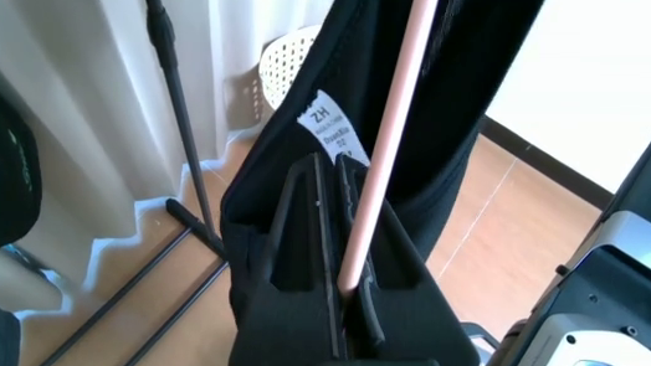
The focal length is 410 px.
Depth to the point at x=629, y=362, please. Reply in plain English.
About 1.1 feet from the camera.
What is the depth value of the point at x=67, y=170? Reply in plain English.
2.7 feet.
The point at x=523, y=137 vs the point at x=160, y=305, which is nearer the lens? Reply in plain English.
Looks like the point at x=160, y=305.
camera to the point at x=280, y=89 distance pls
Reply in plain English.
Roughly 4.2 feet from the viewpoint.
Find the real distance, not the image one, between the point at x=472, y=215 and the point at x=67, y=170. Reply in plain English.
Looks like 4.0 feet.
